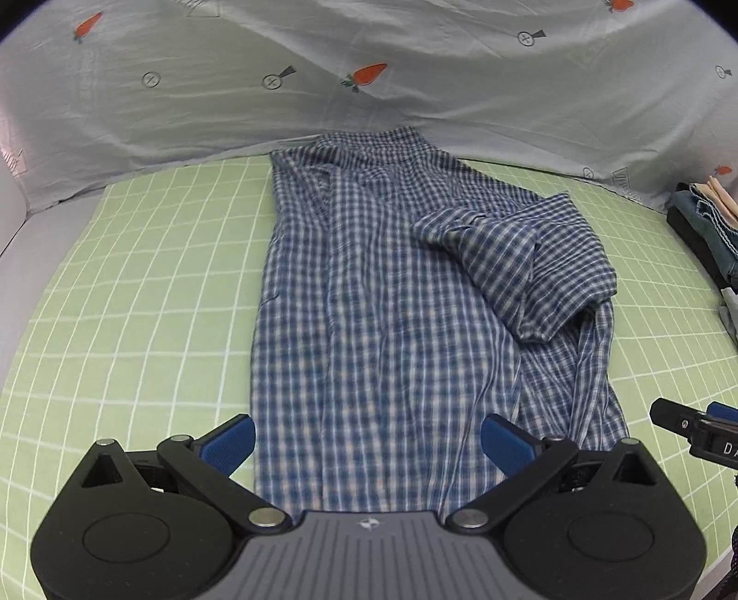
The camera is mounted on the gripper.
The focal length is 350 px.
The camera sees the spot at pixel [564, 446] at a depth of 8.4 centimeters.
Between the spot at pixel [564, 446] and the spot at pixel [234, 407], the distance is 21.8 centimeters.
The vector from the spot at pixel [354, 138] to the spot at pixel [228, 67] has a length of 22.8 centimeters.
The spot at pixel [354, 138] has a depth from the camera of 47.0 centimeters.
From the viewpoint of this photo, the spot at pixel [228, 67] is 34.8 centimeters away.
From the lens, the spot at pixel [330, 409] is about 21.9 centimeters away.
